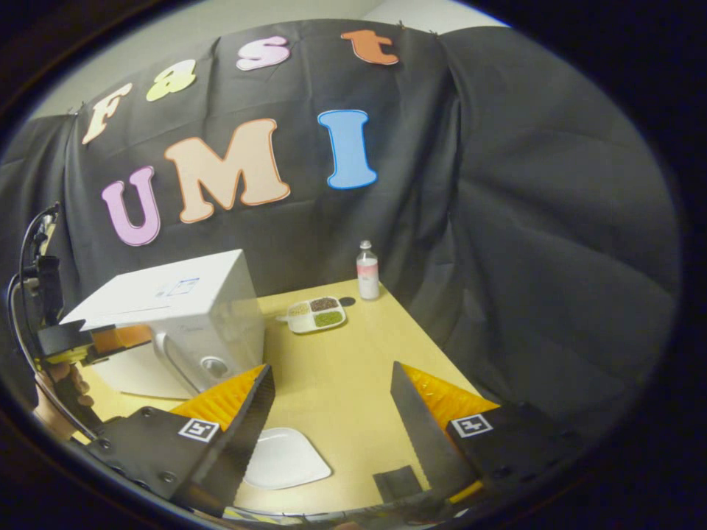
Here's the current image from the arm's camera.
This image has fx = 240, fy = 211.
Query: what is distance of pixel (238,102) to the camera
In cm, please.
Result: 51.0 cm
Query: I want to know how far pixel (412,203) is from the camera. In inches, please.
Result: 31.0 in
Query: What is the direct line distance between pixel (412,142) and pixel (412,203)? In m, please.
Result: 0.247 m
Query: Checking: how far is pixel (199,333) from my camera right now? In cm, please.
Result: 26.9 cm
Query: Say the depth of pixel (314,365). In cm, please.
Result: 46.1 cm
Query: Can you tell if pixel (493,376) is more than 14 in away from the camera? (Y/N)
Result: Y
